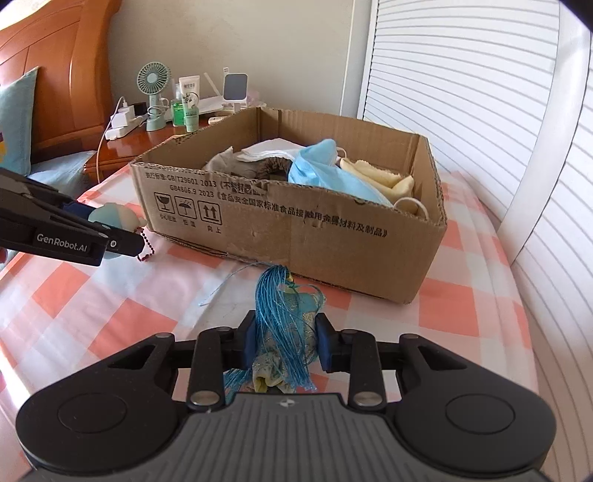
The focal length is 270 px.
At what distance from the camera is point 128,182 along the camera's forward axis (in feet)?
1.097

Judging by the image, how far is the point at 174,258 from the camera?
0.760 ft

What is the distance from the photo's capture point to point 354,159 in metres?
0.379

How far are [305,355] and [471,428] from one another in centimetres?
8.6

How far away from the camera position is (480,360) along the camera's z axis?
16.0 cm

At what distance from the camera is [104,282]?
8.14 inches

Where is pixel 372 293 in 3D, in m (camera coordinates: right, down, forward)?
(0.063, 0.029, 0.199)

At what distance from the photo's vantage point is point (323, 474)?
37mm

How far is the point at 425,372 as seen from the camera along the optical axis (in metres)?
0.063

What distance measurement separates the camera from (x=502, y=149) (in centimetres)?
30.9

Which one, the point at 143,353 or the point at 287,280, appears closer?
the point at 143,353

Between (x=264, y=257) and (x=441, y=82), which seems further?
(x=441, y=82)

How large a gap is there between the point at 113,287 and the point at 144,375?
0.181m

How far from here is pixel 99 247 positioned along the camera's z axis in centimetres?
13.2

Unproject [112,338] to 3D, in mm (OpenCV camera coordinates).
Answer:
(-129, 62, 167)

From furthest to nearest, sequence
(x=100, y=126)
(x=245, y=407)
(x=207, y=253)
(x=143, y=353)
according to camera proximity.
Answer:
(x=100, y=126) → (x=207, y=253) → (x=143, y=353) → (x=245, y=407)

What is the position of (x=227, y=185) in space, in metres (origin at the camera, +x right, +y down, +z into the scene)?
(-0.042, -0.047, 0.184)

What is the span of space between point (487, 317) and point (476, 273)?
5.6cm

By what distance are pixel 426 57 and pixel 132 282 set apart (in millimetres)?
688

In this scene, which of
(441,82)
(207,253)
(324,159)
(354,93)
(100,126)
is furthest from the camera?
(354,93)

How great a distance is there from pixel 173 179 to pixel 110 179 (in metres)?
0.234

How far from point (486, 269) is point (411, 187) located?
119 mm

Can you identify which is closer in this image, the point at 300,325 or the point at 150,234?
the point at 300,325
